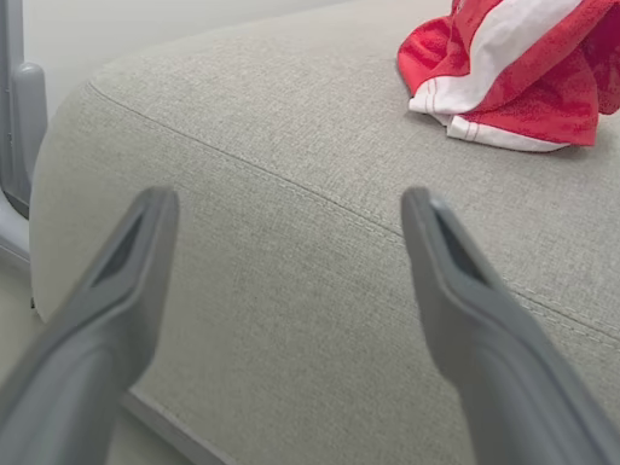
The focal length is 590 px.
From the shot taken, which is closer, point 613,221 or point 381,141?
point 613,221

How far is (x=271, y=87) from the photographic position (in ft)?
1.35

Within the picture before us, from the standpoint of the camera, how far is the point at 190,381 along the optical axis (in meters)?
0.42

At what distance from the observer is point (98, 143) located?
1.349ft

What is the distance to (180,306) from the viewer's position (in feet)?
1.30

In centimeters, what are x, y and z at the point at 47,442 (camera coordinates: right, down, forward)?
(-2.8, 2.2, 6.5)

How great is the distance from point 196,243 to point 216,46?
0.19 meters

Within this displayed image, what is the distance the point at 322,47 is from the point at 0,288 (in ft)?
1.61

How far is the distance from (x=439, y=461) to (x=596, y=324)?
0.361 feet

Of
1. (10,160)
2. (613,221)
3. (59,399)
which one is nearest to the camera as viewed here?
(59,399)

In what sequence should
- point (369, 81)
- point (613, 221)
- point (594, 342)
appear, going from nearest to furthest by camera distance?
point (594, 342) → point (613, 221) → point (369, 81)

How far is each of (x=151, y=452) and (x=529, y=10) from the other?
492 millimetres

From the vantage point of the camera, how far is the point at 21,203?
0.76 metres

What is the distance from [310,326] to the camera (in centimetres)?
34.2

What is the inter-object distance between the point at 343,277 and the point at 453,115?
0.13 metres

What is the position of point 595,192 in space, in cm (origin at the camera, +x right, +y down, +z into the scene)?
(16.8, -2.3, 34.2)

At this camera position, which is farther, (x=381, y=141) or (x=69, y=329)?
(x=381, y=141)

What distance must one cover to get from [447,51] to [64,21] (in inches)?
20.11

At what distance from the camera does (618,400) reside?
0.897ft

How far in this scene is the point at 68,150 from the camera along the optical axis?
43.0 cm

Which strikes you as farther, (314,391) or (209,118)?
(209,118)

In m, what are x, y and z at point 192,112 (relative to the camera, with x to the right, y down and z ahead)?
(-0.079, -0.081, 0.393)

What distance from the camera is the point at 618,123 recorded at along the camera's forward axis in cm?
43.1
